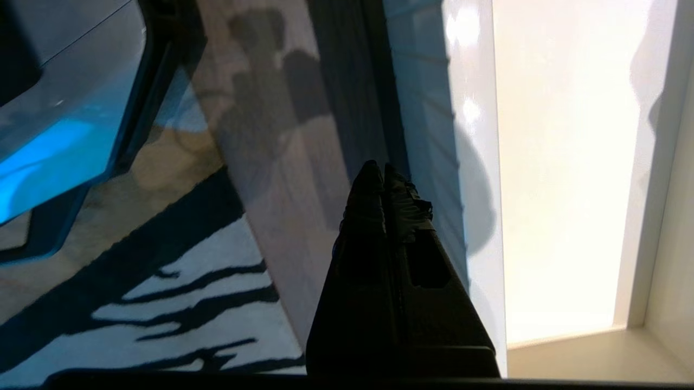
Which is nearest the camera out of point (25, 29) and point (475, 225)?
point (475, 225)
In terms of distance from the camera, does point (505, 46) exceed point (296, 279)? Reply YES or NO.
NO
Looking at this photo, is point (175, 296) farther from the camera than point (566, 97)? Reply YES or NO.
YES
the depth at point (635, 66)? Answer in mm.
roughly 249 mm
